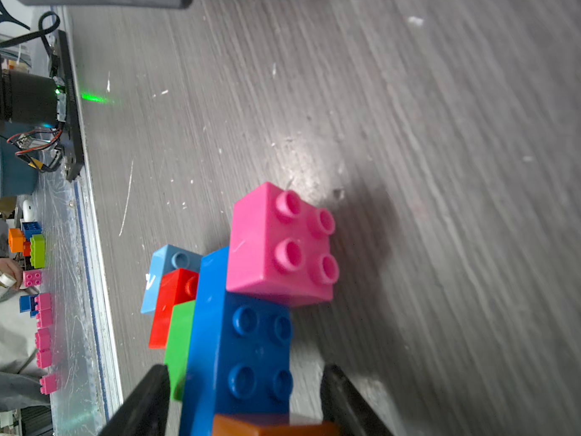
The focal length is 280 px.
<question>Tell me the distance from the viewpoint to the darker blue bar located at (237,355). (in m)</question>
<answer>Somewhere near 0.084 m.</answer>
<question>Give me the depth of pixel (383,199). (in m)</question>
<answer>0.099 m from the camera.</answer>
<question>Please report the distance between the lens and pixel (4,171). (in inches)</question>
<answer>Looks like 19.9 in.</answer>
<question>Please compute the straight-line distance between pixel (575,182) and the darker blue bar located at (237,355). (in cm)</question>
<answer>Looks like 9.2 cm.</answer>
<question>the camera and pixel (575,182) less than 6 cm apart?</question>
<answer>No.</answer>
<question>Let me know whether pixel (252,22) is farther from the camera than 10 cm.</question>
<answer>Yes.</answer>
